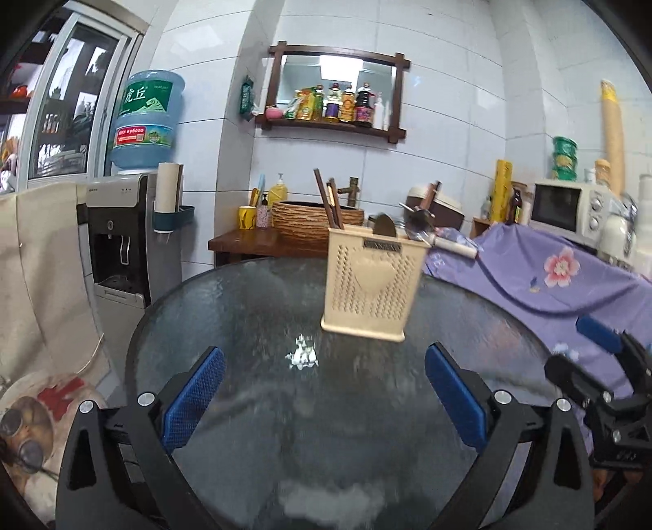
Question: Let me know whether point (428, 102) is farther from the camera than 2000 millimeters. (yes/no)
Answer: no

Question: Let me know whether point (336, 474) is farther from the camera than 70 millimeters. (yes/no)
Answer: yes

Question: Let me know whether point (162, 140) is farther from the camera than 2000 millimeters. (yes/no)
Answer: no

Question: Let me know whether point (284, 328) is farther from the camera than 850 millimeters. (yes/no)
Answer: no

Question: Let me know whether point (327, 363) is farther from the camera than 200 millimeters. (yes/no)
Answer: yes

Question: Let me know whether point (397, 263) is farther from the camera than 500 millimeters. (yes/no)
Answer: no

